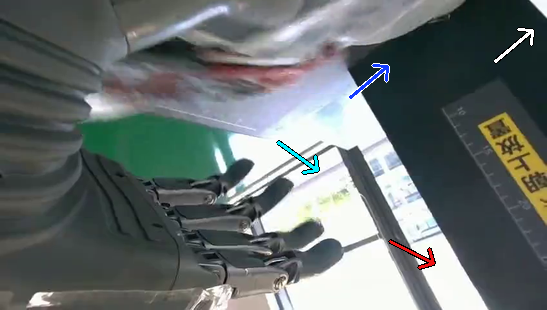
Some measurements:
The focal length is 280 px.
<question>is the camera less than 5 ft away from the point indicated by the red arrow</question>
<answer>no</answer>
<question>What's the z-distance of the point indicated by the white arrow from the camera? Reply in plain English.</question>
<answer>Roughly 0.8 ft.</answer>
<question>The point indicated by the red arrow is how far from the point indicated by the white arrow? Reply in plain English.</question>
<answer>They're about 9.3 ft apart.</answer>
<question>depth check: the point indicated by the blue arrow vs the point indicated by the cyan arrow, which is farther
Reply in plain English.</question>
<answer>Probably the point indicated by the cyan arrow.</answer>
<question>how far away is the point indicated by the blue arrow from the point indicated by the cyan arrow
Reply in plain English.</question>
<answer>That's roughly 9.8 ft.</answer>
